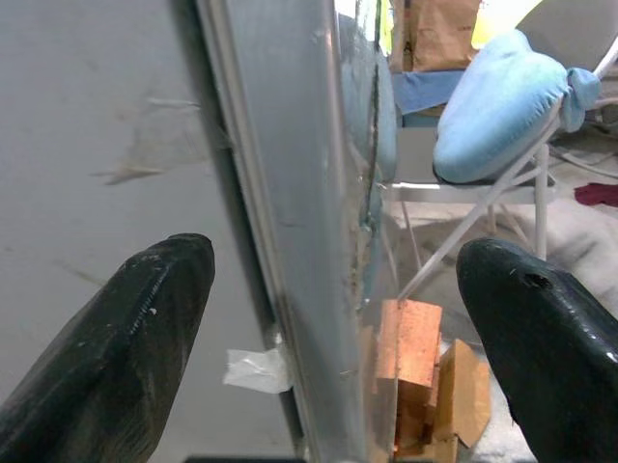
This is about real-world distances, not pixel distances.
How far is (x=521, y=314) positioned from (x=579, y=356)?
14mm

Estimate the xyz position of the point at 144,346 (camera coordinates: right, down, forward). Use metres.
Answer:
(-0.028, 0.019, 0.063)

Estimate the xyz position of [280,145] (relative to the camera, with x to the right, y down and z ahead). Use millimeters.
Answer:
(-9, -22, 101)

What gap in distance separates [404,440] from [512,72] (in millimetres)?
783

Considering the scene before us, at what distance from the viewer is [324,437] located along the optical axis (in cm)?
18.4

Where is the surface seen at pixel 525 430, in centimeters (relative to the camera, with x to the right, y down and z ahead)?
(4.0, 3.7, 7.3)

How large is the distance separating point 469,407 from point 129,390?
2.954 feet

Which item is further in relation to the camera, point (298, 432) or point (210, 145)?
point (298, 432)

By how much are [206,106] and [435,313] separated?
2.699 feet

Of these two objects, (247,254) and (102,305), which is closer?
(102,305)

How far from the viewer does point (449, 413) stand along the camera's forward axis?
77.9 cm

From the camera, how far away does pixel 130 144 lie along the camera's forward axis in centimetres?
11.0

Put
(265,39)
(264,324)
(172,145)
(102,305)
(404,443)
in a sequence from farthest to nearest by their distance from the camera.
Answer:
(404,443) > (264,324) > (172,145) > (265,39) > (102,305)

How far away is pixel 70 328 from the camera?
0.063 metres

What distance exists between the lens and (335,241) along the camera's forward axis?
0.399 feet

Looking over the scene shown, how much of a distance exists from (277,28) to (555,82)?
31.16 inches

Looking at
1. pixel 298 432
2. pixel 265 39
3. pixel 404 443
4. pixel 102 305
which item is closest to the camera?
pixel 102 305

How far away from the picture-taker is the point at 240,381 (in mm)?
169

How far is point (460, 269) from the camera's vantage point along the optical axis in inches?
3.92

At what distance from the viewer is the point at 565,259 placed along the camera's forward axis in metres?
1.215

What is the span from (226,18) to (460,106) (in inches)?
38.31

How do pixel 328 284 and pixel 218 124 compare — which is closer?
pixel 218 124

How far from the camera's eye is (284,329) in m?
0.142
